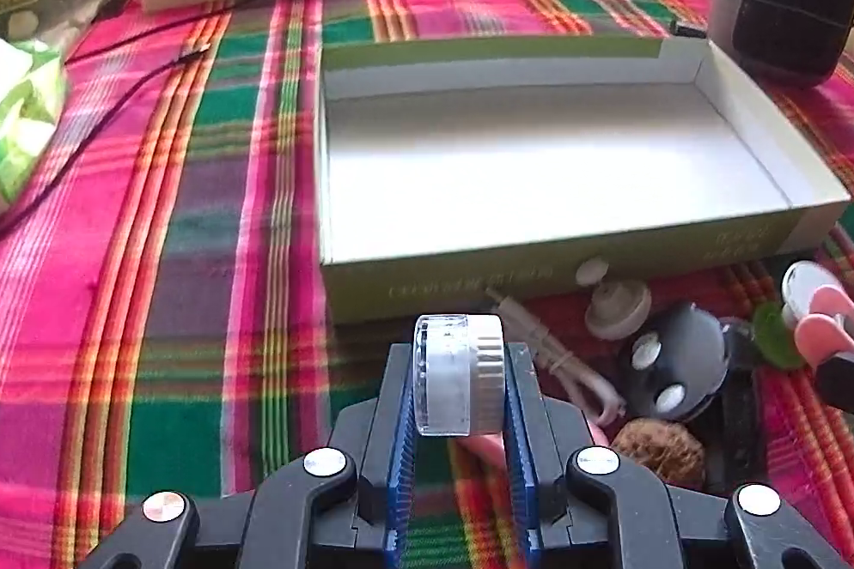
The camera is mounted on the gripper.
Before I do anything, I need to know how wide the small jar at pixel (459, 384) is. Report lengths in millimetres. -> 18 millimetres or so.
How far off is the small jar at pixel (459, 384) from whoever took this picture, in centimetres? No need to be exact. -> About 10 centimetres from the camera.
